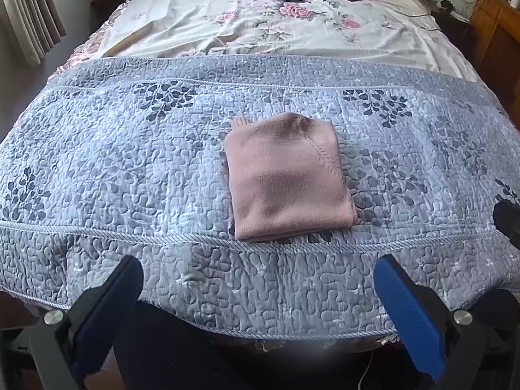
The pink garment width?
1. 215 mm
2. 98 mm
3. 317 mm
4. 145 mm
1. 215 mm
How much distance lies between the blue quilted bedspread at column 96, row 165 and the pink garment at column 285, row 178, point to point?
1. 249 mm
2. 415 mm
2. 415 mm
Range to the pink garment?
1. 706 mm
2. 503 mm
3. 358 mm
4. 991 mm
2. 503 mm
